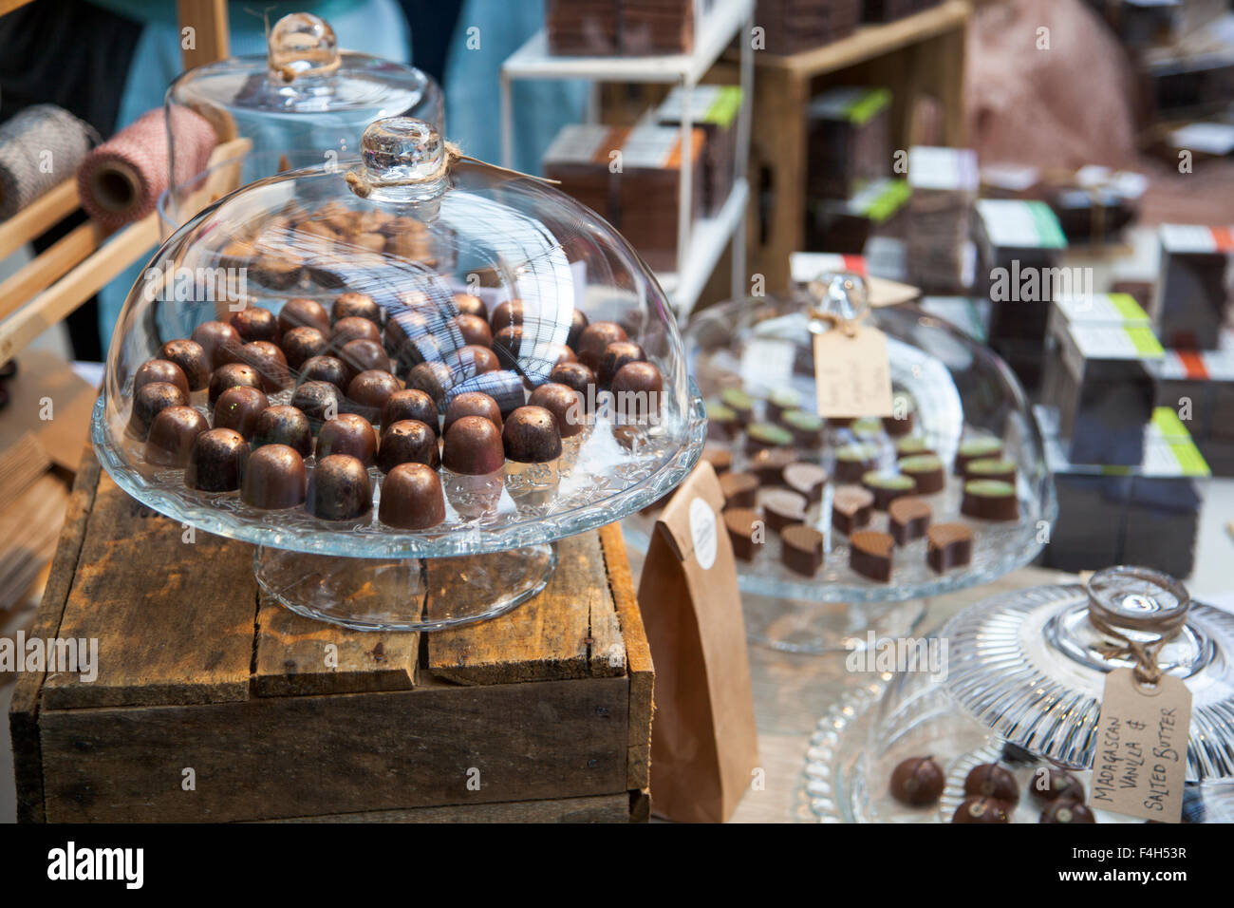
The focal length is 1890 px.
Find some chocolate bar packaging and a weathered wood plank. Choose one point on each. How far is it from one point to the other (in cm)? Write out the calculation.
Chocolate bar packaging: at (1022, 278), depth ≈ 140.2 cm
Weathered wood plank: at (337, 752), depth ≈ 89.7 cm
Difference in the image plane ≈ 51.2 cm
Depth difference = 140.2 - 89.7 = 50.5 cm
Straight-line distance = sqrt(difference in the image plane^2 + depth difference^2) = sqrt(51.2^2 + 50.5^2) = 71.9 cm
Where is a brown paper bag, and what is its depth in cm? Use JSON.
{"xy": [698, 660], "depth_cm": 101.6}
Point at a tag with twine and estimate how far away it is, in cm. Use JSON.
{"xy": [1140, 722], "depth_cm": 93.5}
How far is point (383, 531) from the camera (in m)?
0.856
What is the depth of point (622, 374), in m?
0.941
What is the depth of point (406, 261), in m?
0.918
